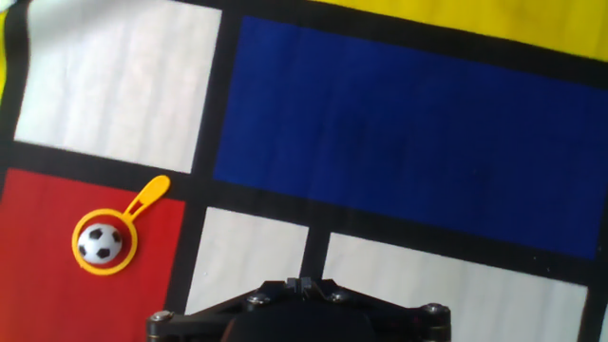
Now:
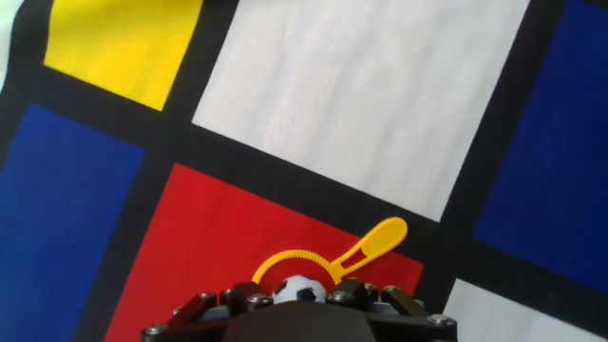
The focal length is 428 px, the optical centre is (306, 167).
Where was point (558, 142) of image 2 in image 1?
[253, 108]
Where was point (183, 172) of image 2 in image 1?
[15, 173]
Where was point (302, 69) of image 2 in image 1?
[82, 91]
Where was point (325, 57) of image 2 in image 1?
[96, 80]
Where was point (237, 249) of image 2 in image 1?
[60, 217]
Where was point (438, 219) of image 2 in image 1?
[189, 171]
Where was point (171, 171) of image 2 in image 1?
[7, 174]
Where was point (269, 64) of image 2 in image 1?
[59, 91]
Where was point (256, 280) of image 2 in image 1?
[76, 234]
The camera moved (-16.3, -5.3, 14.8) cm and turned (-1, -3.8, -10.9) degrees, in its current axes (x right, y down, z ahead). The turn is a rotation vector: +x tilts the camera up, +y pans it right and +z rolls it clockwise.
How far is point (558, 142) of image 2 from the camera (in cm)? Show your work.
In image 1: (253, 108)
Lens distortion: small
Without the rotation = (253, 108) rotated by (1, 3.8, 10.9) degrees = (294, 94)
Shift in x = 294 - 558 = -264 px
Pixels from centre = 294 - 306 = -12 px
Depth = (focal length × move right - pixels from centre × move ahead) / shift = (428 × (-16.3) - (-12) × 14.8) / (-264) = (-6976.4 - (-177.6)) / (-264) = -6798.8 / (-264) = 25.8 cm
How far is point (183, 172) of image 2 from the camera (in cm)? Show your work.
In image 1: (15, 173)
Lens distortion: small
Without the rotation = (15, 173) rotated by (1, 3.8, 10.9) degrees = (59, 115)
Shift in x = 59 - 183 = -124 px
Pixels from centre = 59 - 306 = -247 px
Depth = (focal length × move right - pixels from centre × move ahead) / shift = (428 × (-16.3) - (-247) × 14.8) / (-124) = (-6976.4 - (-3655.6)) / (-124) = -3320.8 / (-124) = 26.8 cm
